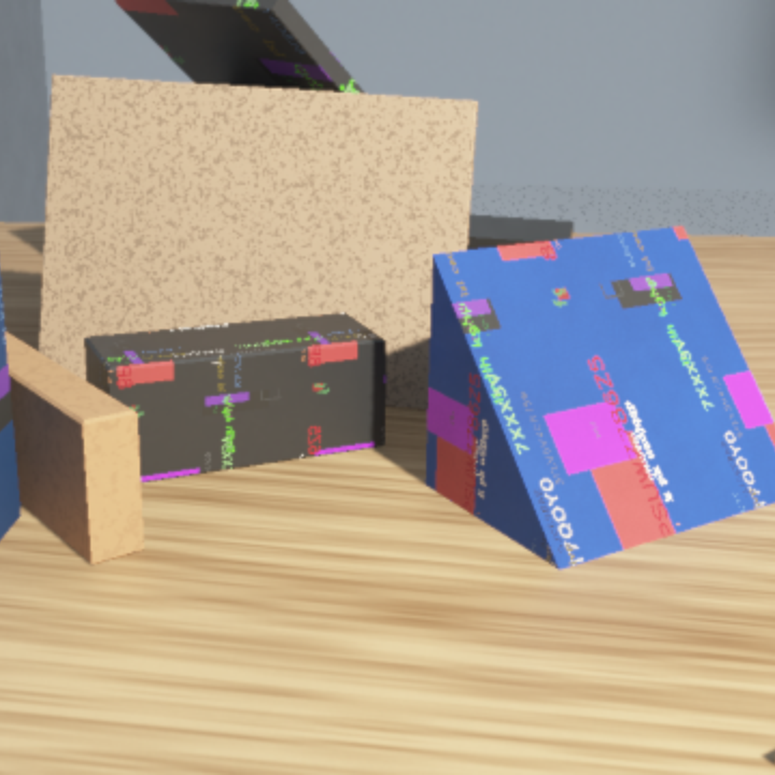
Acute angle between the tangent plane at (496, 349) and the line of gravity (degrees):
42
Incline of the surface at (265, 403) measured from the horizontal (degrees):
90
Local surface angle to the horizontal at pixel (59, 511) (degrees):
90
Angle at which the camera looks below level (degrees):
19
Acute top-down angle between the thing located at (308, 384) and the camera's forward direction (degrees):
66
